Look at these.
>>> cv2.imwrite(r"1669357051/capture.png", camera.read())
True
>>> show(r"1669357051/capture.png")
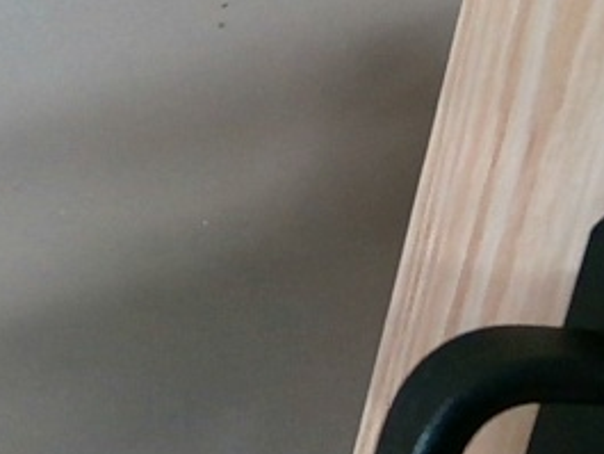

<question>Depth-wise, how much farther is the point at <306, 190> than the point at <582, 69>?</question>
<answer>21.4 centimeters</answer>
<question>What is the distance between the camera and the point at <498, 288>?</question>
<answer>17.5 centimeters</answer>
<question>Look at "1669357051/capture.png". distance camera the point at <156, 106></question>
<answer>35.0 centimeters</answer>
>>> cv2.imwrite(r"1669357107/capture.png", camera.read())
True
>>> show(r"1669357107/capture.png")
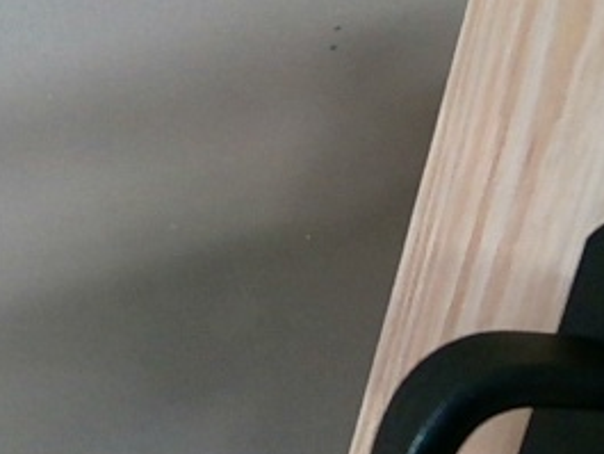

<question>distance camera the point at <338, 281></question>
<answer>39.9 centimeters</answer>
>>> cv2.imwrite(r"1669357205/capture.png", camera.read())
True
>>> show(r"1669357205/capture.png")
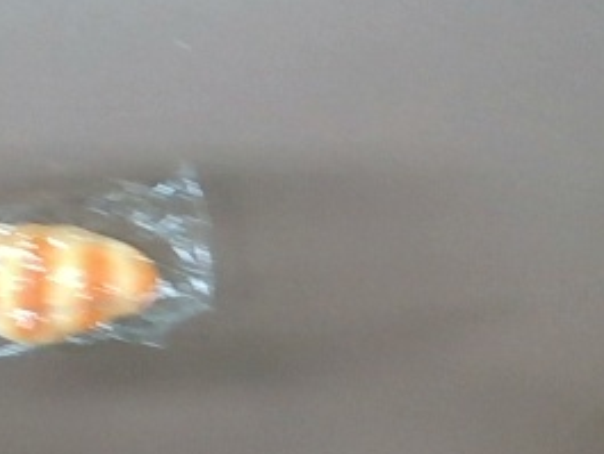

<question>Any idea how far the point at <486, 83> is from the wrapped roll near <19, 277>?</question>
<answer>26.8 centimeters</answer>
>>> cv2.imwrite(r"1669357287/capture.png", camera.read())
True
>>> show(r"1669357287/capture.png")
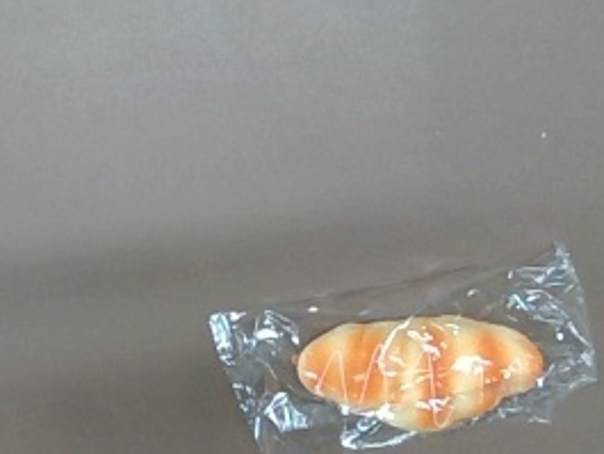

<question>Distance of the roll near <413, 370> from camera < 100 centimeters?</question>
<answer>yes</answer>
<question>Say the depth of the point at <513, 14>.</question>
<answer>49.9 centimeters</answer>
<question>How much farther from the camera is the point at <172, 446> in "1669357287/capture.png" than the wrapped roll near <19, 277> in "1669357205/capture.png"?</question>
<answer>8.0 centimeters</answer>
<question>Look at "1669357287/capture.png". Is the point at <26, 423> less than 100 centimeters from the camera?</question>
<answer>yes</answer>
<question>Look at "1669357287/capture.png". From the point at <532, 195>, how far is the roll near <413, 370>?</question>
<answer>12.0 centimeters</answer>
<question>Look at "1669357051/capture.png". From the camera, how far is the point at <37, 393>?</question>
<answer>37.2 centimeters</answer>
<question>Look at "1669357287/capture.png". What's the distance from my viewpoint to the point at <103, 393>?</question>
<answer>50.3 centimeters</answer>
